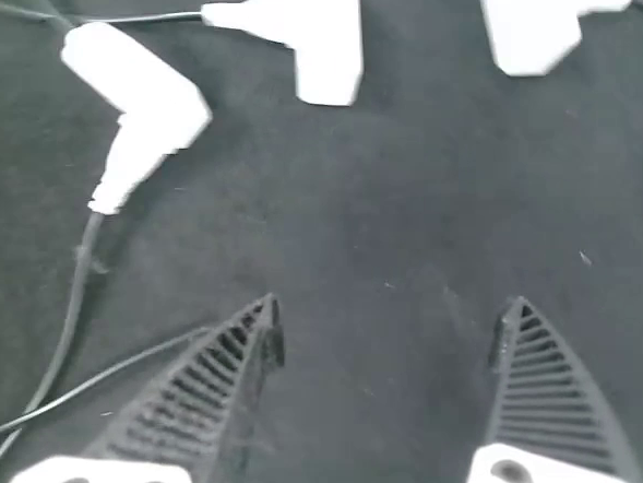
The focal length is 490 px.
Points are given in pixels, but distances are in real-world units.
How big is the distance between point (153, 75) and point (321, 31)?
0.223 ft

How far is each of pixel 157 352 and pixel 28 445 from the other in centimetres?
5.8

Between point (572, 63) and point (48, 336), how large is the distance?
0.253m

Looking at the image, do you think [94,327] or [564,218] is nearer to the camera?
[94,327]

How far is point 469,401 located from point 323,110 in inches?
5.39

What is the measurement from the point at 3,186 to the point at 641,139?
275 millimetres

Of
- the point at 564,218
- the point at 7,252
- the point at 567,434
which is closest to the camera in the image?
the point at 567,434

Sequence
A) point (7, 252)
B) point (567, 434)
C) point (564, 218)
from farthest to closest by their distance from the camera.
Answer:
point (564, 218) > point (7, 252) > point (567, 434)

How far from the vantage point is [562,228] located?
21.7 centimetres

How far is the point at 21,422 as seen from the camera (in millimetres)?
188

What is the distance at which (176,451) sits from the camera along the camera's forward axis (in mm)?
84

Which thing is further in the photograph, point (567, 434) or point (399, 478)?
point (399, 478)

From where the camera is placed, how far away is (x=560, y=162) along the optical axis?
8.73 inches

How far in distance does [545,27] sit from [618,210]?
3.33 inches

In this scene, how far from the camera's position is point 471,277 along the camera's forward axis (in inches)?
8.32

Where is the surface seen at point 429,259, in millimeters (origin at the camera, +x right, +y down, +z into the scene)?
(46, 8, 212)

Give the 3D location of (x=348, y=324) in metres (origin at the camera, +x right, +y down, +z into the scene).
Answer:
(0.011, 0.034, 0.206)

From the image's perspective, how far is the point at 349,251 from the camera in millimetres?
210

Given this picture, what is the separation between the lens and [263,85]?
0.708 ft

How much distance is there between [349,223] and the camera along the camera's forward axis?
0.212 metres

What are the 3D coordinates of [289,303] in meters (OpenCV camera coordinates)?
(-0.013, 0.026, 0.204)

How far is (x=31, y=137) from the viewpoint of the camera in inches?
8.02
